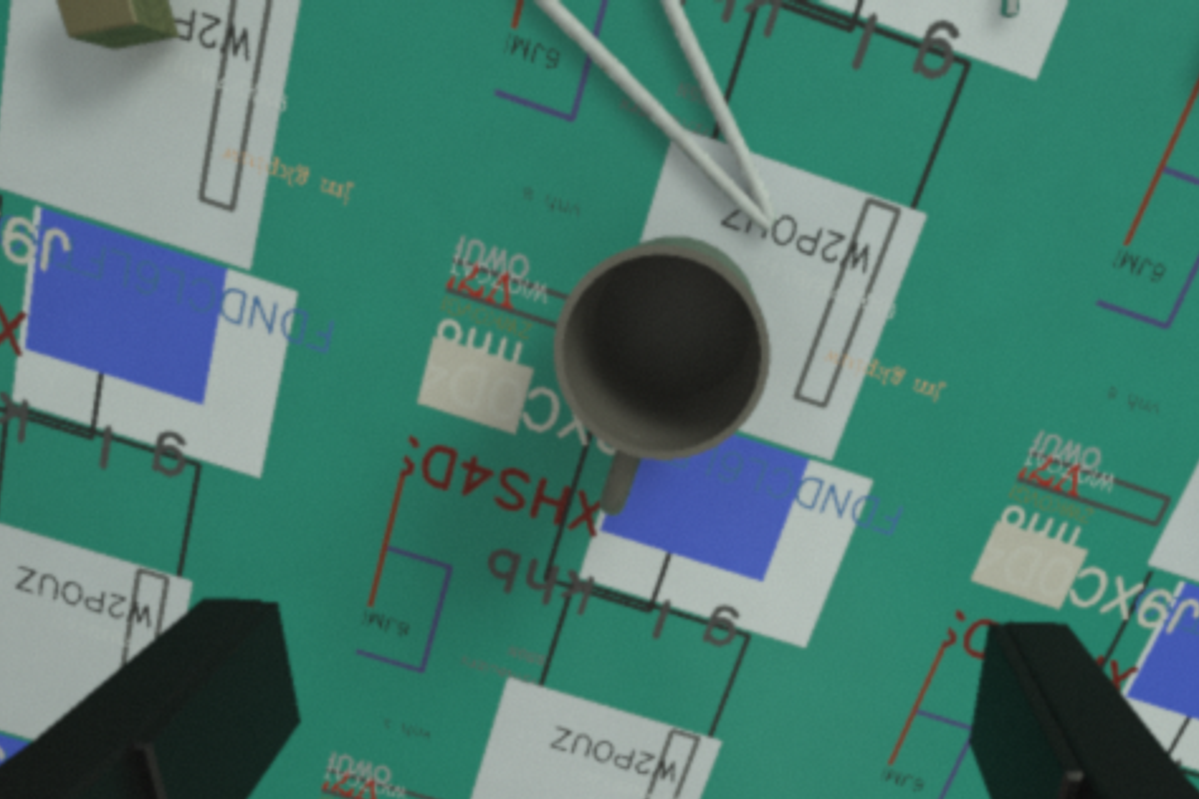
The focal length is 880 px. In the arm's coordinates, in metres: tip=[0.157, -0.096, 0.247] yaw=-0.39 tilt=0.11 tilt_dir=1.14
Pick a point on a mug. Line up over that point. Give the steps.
Mug: pixel (661, 355)
Spot straight below the gripper: (694, 344)
Error right in the picture ≈ -0.014 m
Error up in the picture ≈ -0.006 m
Picture right, in the arm's axes = (cos(yaw), sin(yaw)) = (cos(-0.39), sin(-0.39)) = (0.925, -0.380)
Picture up, in the arm's axes = (-sin(yaw), cos(yaw)) = (0.380, 0.925)
Move = error right × picture right + error up × picture up = -0.014 × (0.925, -0.380) + (-0.006) × (0.380, 0.925) = (-0.015, 0.000) m
New position = tip + move = (0.157, -0.096) + (-0.015, 0.000) = (0.142, -0.096) m
Distance to move = √((-0.015)² + 0.000²) = 0.015 m
Lined up before moving (within 0.02 m)? 0.015 < 0.02, so yes
